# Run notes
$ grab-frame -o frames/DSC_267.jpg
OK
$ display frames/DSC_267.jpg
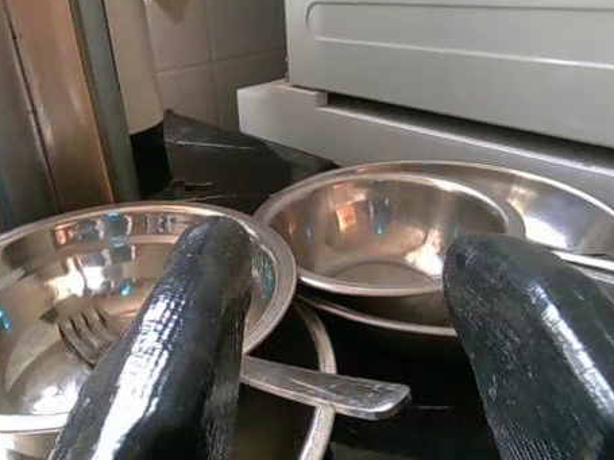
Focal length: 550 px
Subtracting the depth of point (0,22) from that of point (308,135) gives 26.5 centimetres.
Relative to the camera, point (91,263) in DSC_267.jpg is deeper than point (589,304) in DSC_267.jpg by 16.8 centimetres.
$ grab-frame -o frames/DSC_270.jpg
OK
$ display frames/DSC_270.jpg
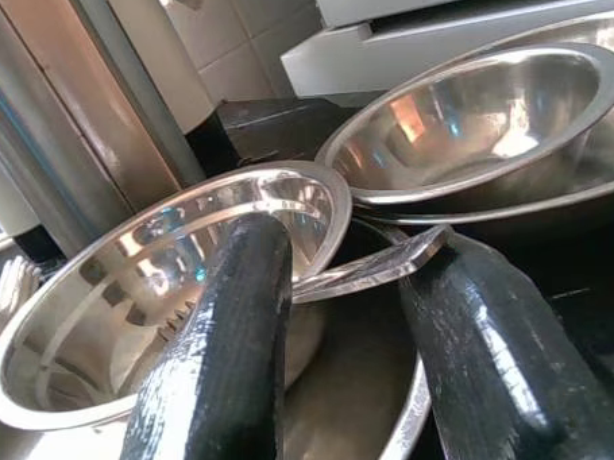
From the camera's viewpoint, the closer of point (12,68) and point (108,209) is point (12,68).
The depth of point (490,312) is 6.9 centimetres.
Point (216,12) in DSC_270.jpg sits 63.0 centimetres from the camera.
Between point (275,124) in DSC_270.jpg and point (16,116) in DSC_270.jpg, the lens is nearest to point (16,116) in DSC_270.jpg.
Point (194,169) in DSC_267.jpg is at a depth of 47.1 centimetres.
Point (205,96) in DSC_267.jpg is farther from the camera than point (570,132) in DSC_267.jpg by 34.0 centimetres.
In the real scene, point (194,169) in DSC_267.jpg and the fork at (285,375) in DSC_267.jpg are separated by 34.4 centimetres, point to point.
